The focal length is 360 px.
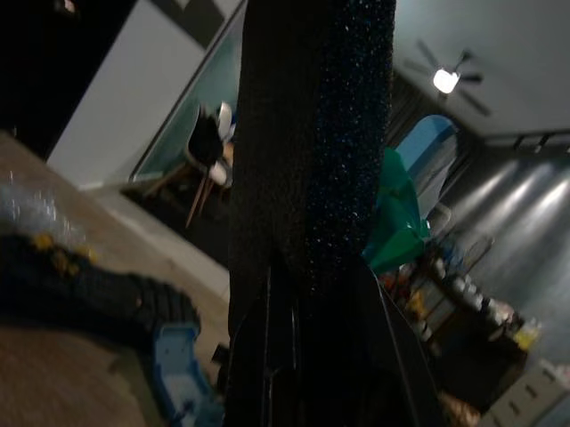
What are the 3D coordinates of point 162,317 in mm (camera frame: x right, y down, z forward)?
(-125, 112, 372)

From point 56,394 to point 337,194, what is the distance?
0.985 ft

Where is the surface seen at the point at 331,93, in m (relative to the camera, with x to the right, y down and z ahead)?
(0.009, -0.022, 0.069)

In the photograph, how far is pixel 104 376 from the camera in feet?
1.01

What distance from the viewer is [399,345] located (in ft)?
0.21

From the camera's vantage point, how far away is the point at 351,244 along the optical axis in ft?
0.24

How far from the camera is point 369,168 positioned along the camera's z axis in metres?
0.07

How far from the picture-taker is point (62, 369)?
28.9 cm

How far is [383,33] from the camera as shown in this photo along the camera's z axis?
2.83 inches

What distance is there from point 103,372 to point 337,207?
326 millimetres

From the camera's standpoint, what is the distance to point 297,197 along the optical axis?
0.245 feet

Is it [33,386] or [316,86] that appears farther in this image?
[33,386]

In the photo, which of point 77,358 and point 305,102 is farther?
point 77,358

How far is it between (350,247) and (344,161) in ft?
0.06

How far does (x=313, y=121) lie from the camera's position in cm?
7.1

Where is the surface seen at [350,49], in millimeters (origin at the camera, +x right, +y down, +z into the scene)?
(13, -30, 69)

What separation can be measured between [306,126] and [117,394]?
0.32 metres

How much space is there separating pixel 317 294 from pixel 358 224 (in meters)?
0.02

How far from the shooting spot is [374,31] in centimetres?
7.1

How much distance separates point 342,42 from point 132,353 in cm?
36.6

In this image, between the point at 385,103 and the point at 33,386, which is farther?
the point at 33,386
